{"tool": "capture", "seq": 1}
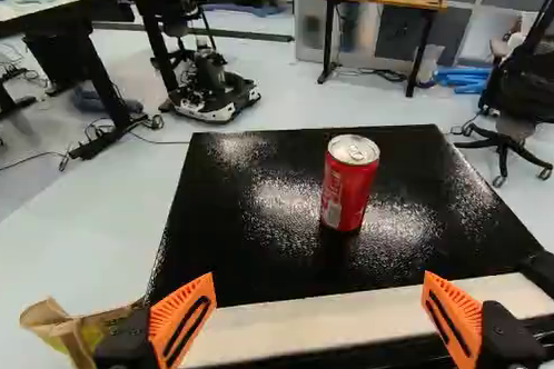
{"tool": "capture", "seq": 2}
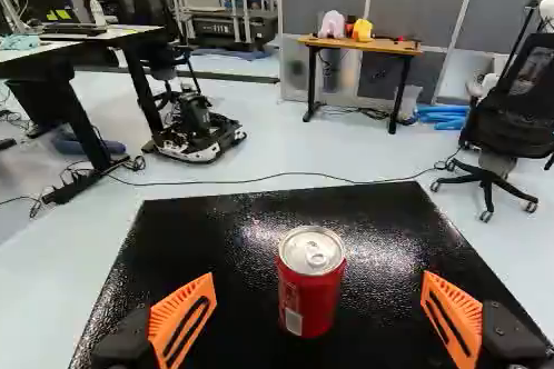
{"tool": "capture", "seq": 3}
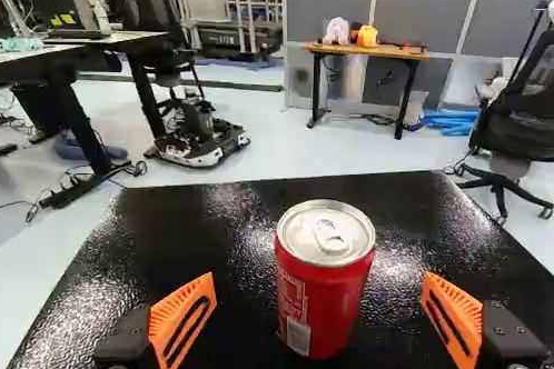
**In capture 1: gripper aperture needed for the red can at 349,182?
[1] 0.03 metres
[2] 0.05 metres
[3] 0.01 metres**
2

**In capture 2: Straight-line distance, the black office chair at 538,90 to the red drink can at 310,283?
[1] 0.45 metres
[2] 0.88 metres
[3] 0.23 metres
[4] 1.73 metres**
4

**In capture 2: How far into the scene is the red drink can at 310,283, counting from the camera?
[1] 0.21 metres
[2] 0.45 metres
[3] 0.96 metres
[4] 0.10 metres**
1

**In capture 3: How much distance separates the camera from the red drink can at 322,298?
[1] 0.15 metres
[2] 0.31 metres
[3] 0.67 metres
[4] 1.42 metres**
1

